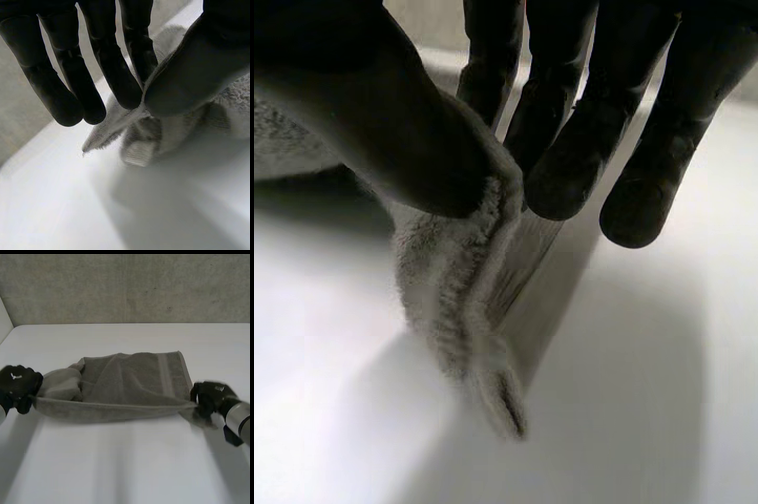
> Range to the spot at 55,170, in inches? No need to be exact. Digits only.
16
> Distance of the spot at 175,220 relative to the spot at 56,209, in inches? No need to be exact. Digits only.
8
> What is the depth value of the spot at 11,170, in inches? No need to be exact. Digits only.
22
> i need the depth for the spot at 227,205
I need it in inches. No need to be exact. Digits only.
7
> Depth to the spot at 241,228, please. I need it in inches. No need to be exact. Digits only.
6
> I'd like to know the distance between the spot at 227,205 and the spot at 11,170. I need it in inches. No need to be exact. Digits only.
22
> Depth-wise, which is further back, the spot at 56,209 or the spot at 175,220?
spot at 56,209
